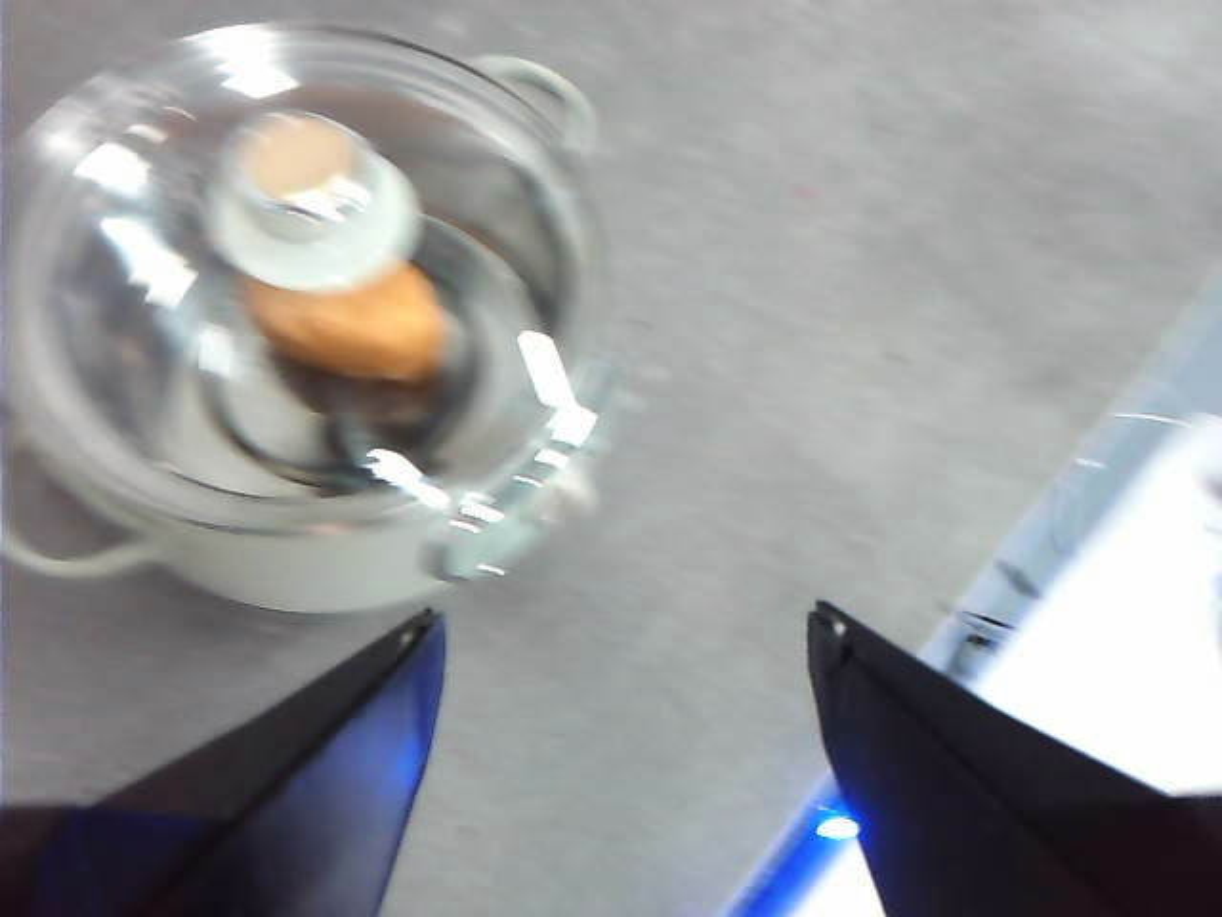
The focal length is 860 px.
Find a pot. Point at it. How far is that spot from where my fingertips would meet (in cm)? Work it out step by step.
Where the fingertips would meet: at (624, 634), depth ≈ 13.3 cm
Pot: at (365, 554), depth ≈ 34.2 cm
Ahead = object depth - fingertip depth = 34.2 - 13.3 = 20.9 cm
Right of the fingertips ≈ -10.2 cm
Down from the fingertips ≈ 1.1 cm
Distance = √(ahead² + right² + down²) = √(20.9² + (-10.2)² + 1.1²) = 23.3 cm
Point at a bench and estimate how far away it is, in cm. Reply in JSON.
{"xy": [860, 287], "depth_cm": 56.6}
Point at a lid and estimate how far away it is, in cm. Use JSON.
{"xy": [289, 287], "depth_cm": 31.9}
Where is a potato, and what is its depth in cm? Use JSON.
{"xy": [354, 321], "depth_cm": 38.5}
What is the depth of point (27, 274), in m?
0.335
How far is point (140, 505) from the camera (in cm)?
31.4
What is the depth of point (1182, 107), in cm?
67.7
